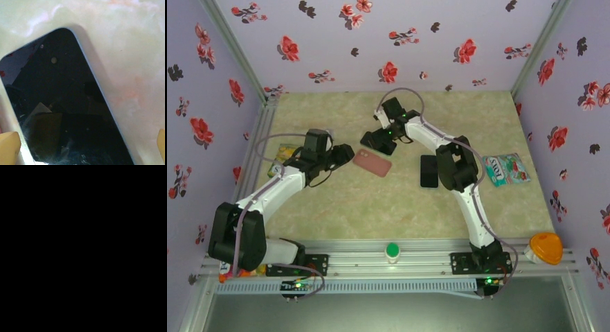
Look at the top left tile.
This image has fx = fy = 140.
How much do the fingers need to go left or right to get in line with the phone at (64, 104) in cm?
Answer:
Roughly 1.8 cm to the left.
What depth does the camera see the phone at (64, 104) at in cm?
Answer:
10.6 cm from the camera.
